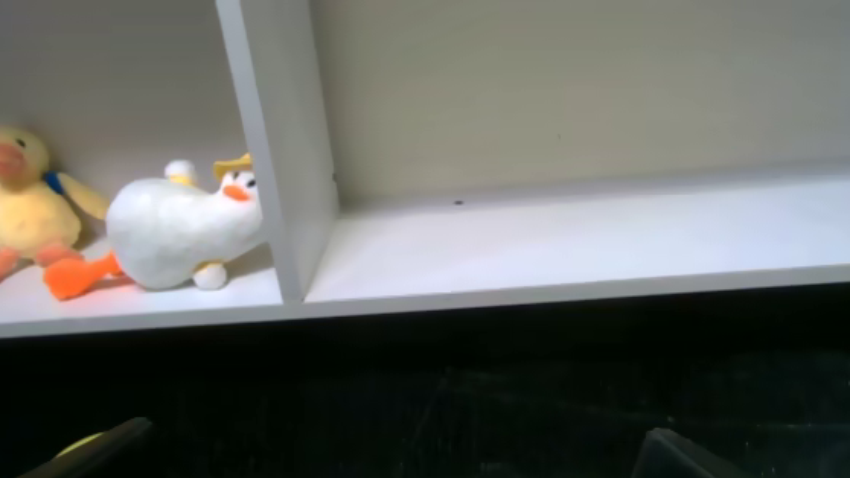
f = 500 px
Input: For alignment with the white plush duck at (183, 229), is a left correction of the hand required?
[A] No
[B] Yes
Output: [B]
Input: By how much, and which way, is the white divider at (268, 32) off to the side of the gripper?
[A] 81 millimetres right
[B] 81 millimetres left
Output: [B]
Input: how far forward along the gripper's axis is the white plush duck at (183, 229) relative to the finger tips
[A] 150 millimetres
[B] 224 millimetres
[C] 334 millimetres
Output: [B]
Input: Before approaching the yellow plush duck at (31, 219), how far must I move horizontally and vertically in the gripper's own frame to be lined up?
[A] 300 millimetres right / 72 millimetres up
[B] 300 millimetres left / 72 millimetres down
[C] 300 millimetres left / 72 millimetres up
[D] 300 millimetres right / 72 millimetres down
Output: [B]
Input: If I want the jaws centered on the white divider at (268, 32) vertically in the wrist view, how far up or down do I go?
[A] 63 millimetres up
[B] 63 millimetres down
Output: [A]
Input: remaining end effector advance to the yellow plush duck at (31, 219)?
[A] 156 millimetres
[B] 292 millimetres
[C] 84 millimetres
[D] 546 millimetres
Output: [B]
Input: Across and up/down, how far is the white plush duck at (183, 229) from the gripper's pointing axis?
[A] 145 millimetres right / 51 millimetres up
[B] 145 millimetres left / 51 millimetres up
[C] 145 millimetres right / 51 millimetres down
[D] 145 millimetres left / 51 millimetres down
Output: [D]
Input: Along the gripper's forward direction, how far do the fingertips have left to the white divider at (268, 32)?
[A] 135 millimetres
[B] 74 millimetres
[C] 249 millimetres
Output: [C]
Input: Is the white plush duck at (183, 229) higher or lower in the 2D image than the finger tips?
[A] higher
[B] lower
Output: [A]
